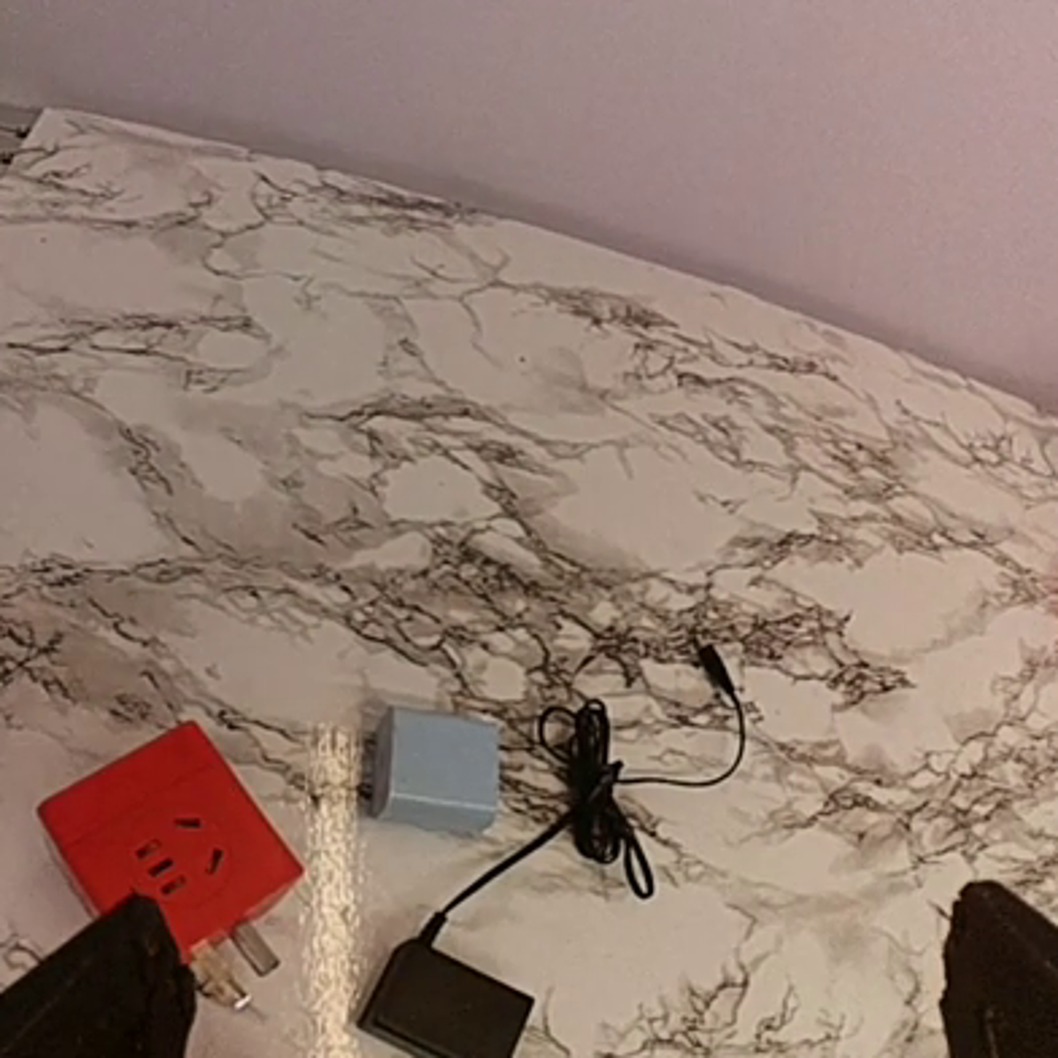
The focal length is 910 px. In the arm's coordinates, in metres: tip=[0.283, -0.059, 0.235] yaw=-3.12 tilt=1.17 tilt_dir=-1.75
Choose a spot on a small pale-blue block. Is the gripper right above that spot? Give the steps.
Small pale-blue block: pixel (438, 759)
Where the gripper would land: (272, 1050)
Offset right in the picture ≈ 0.045 m
Offset up in the picture ≈ 0.110 m
Picture right, in the arm's axes = (cos(yaw), sin(yaw)) = (cos(-3.12), sin(-3.12)) = (-1.000, -0.022)
Picture up, in the arm's axes = (-sin(yaw), cos(yaw)) = (0.022, -1.000)
Move = offset right * picture right + offset up * picture up = 0.045 * (-1.000, -0.022) + 0.110 * (0.022, -1.000) = (-0.043, -0.111) m
New position = tip + move = (0.283, -0.059) + (-0.043, -0.111) = (0.240, -0.170) m
Distance to move = sqrt((-0.043)^2 + (-0.111)^2) = 0.119 m
Lined up (within 0.02 m)? 0.119 >= 0.02, so no
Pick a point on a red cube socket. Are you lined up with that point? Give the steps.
Red cube socket: pixel (163, 824)
Where the gripper would land: (272, 1050)
Offset right in the picture ≈ -0.047 m
Offset up in the picture ≈ 0.057 m
Picture right, in the arm's axes = (cos(yaw), sin(yaw)) = (cos(-3.12), sin(-3.12)) = (-1.000, -0.022)
Picture up, in the arm's axes = (-sin(yaw), cos(yaw)) = (0.022, -1.000)
Move = offset right * picture right + offset up * picture up = -0.047 * (-1.000, -0.022) + 0.057 * (0.022, -1.000) = (0.048, -0.056) m
New position = tip + move = (0.283, -0.059) + (0.048, -0.056) = (0.331, -0.115) m
Distance to move = sqrt(0.048^2 + (-0.056)^2) = 0.074 m
Lined up (within 0.02 m)? 0.074 >= 0.02, so no
